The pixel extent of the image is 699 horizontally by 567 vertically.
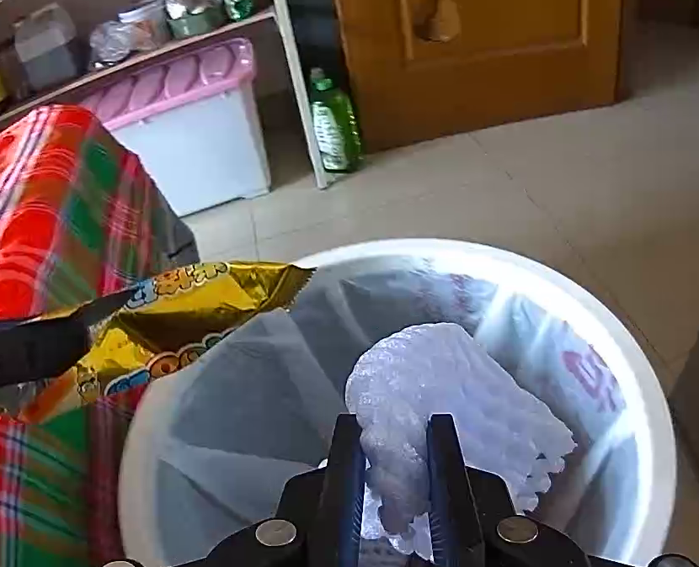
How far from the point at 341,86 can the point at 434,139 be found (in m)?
0.288

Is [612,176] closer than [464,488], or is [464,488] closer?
[464,488]

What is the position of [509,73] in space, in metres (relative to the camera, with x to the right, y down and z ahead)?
(0.407, -0.550, 1.222)

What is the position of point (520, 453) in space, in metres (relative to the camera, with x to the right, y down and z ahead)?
(0.044, 0.044, 0.123)

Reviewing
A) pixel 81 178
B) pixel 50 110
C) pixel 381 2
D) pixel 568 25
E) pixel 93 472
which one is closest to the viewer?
pixel 93 472

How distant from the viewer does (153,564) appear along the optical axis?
0.581ft

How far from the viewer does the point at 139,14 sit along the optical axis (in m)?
1.099

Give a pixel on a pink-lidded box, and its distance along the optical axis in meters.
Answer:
(200, 118), 1.059 meters

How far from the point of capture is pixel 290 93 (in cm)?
144.0

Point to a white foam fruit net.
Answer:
[444, 387]

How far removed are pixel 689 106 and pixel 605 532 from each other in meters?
1.637

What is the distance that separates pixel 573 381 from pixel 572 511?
73 millimetres

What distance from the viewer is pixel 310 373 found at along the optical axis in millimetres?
316

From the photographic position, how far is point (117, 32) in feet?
3.598

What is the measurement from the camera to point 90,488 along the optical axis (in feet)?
0.765

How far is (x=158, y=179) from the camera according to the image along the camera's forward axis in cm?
114.6

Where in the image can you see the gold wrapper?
(191, 320)

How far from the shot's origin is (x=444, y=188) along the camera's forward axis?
45.26 inches

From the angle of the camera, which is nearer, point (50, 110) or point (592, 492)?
point (592, 492)

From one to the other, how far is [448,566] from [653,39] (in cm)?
243.0
